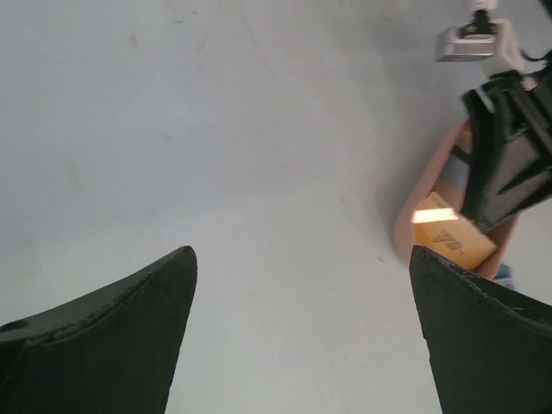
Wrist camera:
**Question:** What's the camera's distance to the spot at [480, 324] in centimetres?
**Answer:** 8.5 cm

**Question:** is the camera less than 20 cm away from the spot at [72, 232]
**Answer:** no

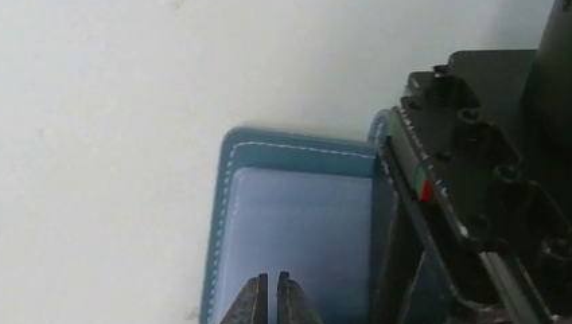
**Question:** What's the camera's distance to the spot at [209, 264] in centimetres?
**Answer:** 16.5 cm

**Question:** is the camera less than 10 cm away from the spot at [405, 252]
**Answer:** no

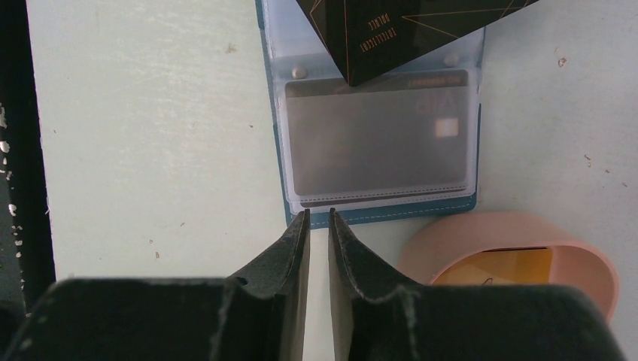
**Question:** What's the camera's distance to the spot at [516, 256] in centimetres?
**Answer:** 18.7 cm

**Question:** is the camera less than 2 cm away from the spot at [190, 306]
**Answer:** no

